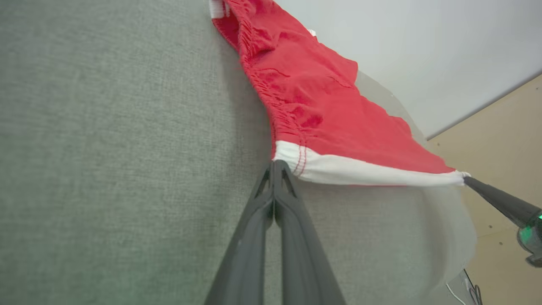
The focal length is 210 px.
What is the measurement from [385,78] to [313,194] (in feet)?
2.56

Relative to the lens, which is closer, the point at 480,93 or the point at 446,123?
the point at 480,93

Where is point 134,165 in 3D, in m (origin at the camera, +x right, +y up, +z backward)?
(-0.080, -0.002, -0.118)

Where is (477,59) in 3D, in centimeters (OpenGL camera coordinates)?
(81.4, 40.4, -75.7)

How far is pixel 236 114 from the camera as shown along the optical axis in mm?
179

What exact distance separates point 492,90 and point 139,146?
145.1cm

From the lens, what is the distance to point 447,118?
1.06m

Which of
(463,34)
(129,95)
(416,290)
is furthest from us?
(463,34)

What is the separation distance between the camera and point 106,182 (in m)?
0.11

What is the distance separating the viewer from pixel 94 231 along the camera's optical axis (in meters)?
0.10

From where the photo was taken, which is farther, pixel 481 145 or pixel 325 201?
pixel 481 145

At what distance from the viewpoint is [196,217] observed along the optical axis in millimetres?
127

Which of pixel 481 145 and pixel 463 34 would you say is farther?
pixel 481 145

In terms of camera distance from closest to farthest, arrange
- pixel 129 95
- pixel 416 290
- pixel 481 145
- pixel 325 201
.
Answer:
pixel 129 95 < pixel 325 201 < pixel 416 290 < pixel 481 145

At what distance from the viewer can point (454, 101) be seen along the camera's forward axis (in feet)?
3.12

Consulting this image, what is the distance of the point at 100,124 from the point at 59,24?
0.08m

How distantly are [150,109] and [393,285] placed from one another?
0.28m

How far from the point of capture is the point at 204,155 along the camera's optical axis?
5.73 inches

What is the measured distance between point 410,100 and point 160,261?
1.08 meters

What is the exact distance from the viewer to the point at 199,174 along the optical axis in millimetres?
138

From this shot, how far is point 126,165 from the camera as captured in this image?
0.12 metres

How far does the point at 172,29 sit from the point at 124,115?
0.346ft

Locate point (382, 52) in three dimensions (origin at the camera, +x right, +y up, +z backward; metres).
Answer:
(0.375, 0.365, -0.673)
